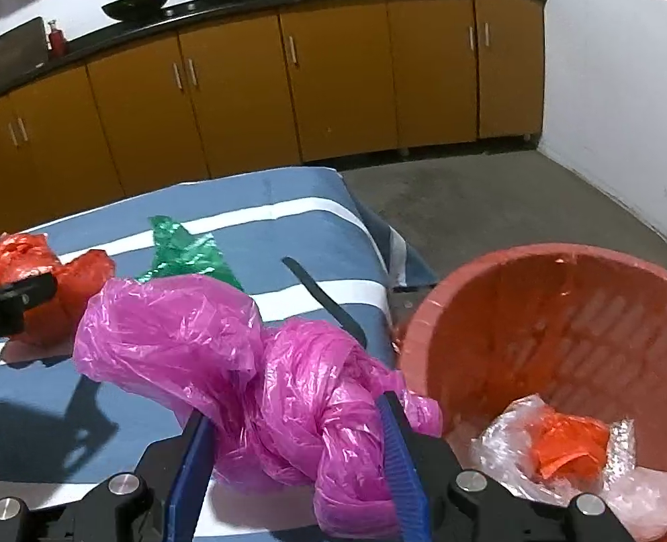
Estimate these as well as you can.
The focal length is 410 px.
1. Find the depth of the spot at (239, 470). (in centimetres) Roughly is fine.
11 centimetres
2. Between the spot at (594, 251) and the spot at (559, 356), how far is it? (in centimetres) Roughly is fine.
10 centimetres
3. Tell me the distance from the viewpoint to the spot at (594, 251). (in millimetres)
276 millimetres
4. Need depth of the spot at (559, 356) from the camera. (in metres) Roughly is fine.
0.31 metres
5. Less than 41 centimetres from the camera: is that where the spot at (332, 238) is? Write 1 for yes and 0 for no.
1
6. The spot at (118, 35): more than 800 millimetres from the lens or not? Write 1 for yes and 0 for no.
1
